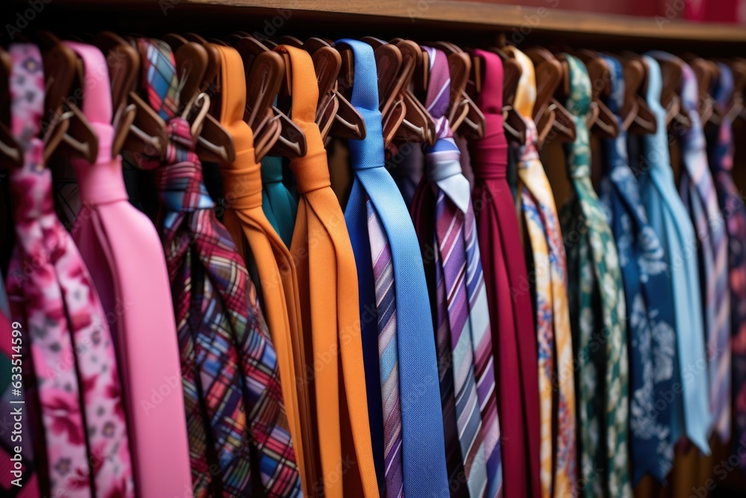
**Question:** Would a ruler show the necktie seen at (642,304) as wider than 13 centimeters? Write 1 for yes and 0 for no.
**Answer:** 0

**Question:** closer to camera: the brown hanger seen at (264,97) or the purple striped necktie seen at (708,252)?
**Answer:** Going with the brown hanger.

**Question:** Give me the longest visible dimension of the wooden hanger seen at (61,101).
**Answer:** My estimate is 14 centimeters.

**Question:** Is the wooden hanger seen at (61,101) nearer to the camera than the teal necktie seen at (680,273), or the other way round?
**Answer:** the wooden hanger

**Question:** From the image, estimate how long the brown hanger seen at (264,97) really is.
**Answer:** Probably 15 centimeters.

**Question:** Compute the depth of the necktie seen at (642,304) in camera coordinates.
**Answer:** 139 centimeters, roughly.

